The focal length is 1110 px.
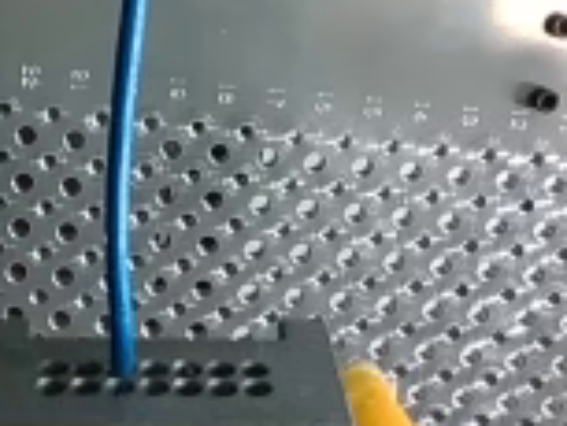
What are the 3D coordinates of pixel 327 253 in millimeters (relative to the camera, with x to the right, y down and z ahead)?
(19, 17, 477)

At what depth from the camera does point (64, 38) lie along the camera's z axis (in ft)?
1.430

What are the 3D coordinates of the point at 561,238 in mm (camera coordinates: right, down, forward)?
(116, 11, 489)

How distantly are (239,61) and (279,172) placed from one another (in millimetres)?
49

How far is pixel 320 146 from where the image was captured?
1.518 ft

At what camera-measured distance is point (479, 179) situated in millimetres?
476

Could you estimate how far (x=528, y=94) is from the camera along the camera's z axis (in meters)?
0.468

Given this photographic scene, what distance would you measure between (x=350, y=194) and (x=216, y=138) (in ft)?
0.200

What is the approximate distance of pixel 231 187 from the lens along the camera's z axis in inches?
18.24

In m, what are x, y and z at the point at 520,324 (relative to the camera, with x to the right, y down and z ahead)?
(0.101, 0.048, 0.499)

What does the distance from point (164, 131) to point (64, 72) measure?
0.155 feet

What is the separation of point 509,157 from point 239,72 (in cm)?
11.8

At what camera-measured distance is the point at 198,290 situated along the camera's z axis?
0.478m

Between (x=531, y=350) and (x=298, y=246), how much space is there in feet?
0.373

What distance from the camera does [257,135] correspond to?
0.458 meters

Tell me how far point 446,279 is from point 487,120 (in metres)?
0.070

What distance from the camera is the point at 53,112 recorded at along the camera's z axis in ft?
1.459

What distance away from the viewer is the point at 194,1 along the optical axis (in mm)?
438
